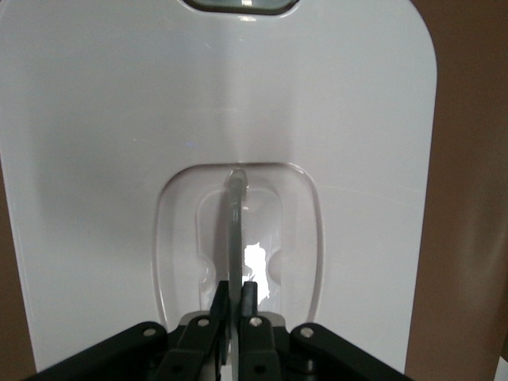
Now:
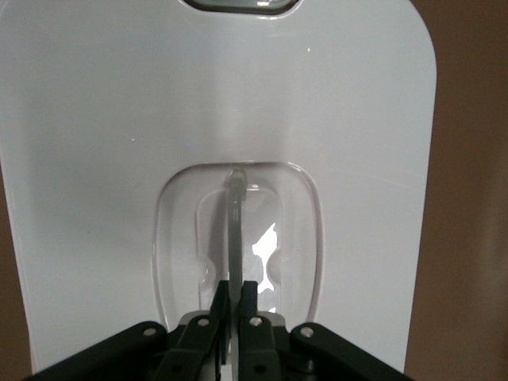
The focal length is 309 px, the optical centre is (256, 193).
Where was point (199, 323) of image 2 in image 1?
on the gripper
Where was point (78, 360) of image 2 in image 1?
on the gripper
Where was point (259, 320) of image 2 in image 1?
on the gripper
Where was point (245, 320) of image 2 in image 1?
on the gripper
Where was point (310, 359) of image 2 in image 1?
on the gripper
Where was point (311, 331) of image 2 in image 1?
on the gripper
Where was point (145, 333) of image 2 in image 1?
on the gripper
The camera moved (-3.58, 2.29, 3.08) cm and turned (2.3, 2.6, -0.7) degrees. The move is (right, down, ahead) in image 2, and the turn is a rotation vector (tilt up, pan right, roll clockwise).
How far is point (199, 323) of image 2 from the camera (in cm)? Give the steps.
Same point in image 1: it moves with the camera, so can't triangulate
Depth by eye ~ 11.8 cm
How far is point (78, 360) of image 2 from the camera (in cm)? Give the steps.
Same point in image 1: it moves with the camera, so can't triangulate
Depth by eye ~ 9.5 cm
